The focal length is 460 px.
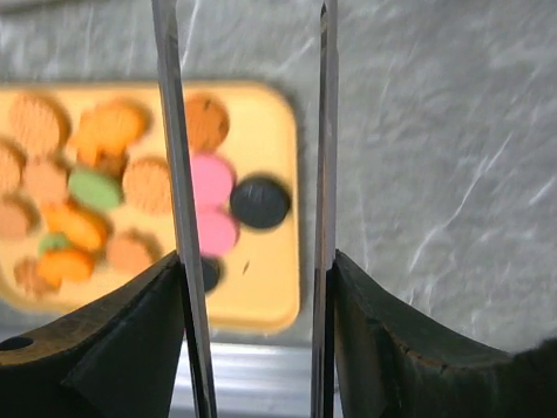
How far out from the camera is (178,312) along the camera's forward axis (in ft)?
0.426

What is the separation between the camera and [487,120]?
31.6cm

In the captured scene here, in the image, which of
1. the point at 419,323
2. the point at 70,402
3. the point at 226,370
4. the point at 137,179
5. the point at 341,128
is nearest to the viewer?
the point at 70,402

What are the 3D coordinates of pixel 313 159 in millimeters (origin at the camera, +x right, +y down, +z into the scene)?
(27, -37, 350)

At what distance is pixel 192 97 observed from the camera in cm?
33.5

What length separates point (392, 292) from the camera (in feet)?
1.283

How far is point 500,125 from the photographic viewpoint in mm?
316

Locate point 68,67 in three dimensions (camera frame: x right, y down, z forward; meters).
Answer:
(-0.161, -0.109, 0.348)

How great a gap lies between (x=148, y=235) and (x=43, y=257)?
0.097 m

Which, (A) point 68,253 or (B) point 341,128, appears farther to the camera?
(A) point 68,253

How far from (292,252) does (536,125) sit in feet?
0.662

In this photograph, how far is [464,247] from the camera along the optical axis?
36.2 cm

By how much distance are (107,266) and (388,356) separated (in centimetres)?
39.7

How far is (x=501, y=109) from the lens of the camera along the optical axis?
1.022 feet

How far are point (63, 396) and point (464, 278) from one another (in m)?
0.361

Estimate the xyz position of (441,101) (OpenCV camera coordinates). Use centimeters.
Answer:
(11.2, -7.4, 31.6)

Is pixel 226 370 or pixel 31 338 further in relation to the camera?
pixel 226 370

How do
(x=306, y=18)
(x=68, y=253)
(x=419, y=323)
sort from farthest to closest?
(x=68, y=253)
(x=306, y=18)
(x=419, y=323)

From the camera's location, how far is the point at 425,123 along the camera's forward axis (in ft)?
1.064

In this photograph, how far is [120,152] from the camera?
1.171 ft

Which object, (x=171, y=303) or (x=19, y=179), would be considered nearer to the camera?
(x=171, y=303)

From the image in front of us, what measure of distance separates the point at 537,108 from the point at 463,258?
12.5cm

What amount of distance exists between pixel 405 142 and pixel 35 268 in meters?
0.352
